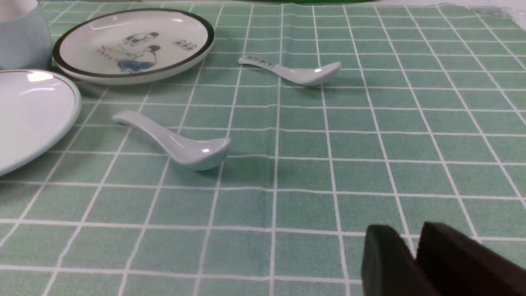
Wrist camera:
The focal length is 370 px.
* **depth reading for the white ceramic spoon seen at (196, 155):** 313 millimeters
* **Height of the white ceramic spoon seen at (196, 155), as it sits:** 25 millimeters
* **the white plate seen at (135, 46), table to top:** 23 millimeters
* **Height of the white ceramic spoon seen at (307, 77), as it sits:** 25 millimeters
